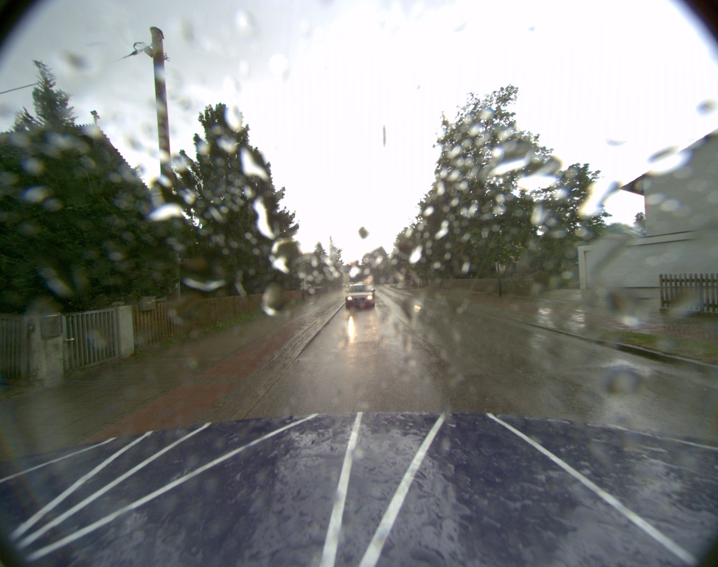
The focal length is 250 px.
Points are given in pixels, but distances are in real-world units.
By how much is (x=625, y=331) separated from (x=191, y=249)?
14947 mm

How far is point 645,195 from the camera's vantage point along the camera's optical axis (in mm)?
16754

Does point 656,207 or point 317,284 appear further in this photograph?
point 317,284

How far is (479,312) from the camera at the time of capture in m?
11.6

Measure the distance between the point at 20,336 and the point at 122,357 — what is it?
160cm

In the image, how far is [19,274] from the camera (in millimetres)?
4168

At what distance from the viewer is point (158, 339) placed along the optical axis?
617cm

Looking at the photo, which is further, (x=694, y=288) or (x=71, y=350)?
(x=694, y=288)

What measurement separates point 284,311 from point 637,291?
1889cm

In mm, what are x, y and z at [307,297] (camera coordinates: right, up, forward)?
(-4738, -972, 22554)

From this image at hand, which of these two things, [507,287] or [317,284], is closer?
[507,287]

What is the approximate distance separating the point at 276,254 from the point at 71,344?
9798 millimetres

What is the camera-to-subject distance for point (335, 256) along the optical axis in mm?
55525

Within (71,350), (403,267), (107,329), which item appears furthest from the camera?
(403,267)

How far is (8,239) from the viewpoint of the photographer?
4.01 meters

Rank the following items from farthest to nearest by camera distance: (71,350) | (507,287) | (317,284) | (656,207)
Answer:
(317,284), (656,207), (507,287), (71,350)

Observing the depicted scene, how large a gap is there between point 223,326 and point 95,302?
12.8ft

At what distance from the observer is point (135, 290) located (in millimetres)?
6391

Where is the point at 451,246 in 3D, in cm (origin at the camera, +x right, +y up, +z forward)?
(848, 374, 2353)

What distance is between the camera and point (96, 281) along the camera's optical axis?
490 centimetres

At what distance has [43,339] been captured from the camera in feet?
12.8

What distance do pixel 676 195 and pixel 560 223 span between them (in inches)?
230

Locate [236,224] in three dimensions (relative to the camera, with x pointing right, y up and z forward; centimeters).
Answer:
(-558, 279, 1131)
